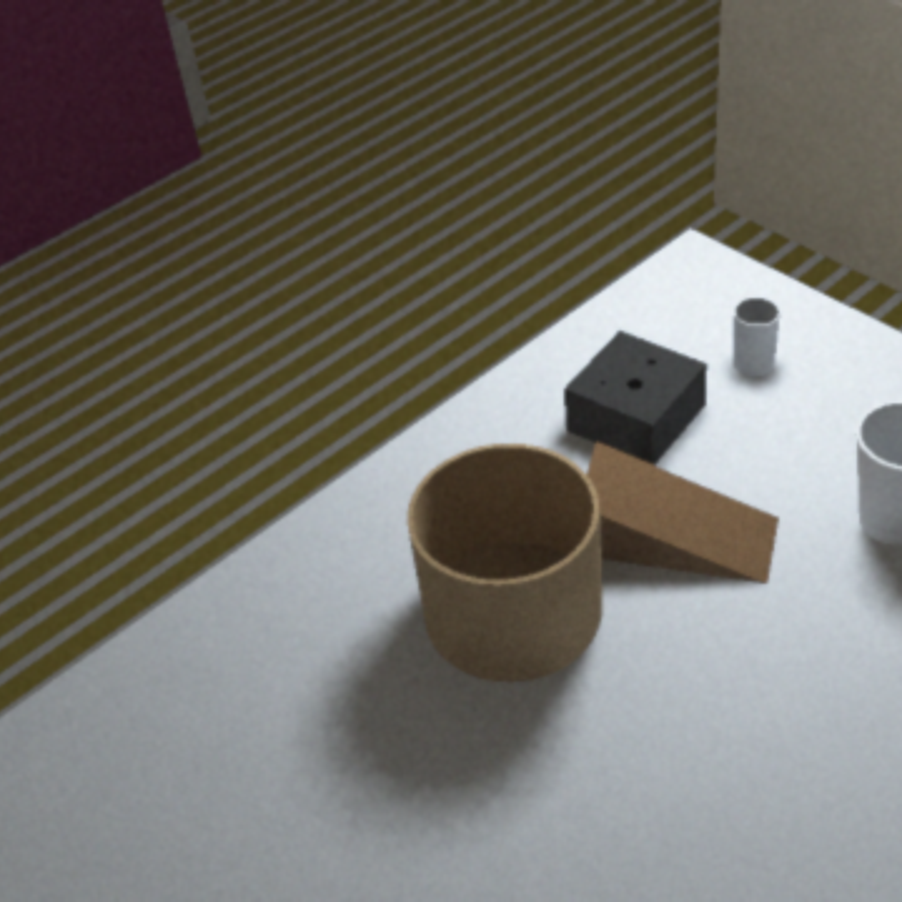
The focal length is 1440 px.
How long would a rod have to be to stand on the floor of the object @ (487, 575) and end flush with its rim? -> 10.1cm
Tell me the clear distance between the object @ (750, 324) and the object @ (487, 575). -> 24.3cm
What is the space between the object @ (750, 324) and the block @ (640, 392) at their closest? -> 4.8cm
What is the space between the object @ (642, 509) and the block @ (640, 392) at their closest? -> 3.4cm
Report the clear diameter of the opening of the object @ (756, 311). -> 3.5cm
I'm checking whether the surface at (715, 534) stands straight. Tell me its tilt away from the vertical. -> 68°
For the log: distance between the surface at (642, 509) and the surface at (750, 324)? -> 20.7cm
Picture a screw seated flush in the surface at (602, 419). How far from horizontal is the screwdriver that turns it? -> 1°
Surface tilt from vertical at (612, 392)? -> 89°
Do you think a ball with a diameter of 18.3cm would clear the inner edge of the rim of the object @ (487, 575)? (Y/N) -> N
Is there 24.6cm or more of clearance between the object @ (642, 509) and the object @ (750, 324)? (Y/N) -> N
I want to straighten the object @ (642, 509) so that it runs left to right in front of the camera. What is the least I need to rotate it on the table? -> 16°
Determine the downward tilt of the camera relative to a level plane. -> 44°
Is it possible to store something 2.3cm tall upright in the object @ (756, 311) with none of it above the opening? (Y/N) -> Y
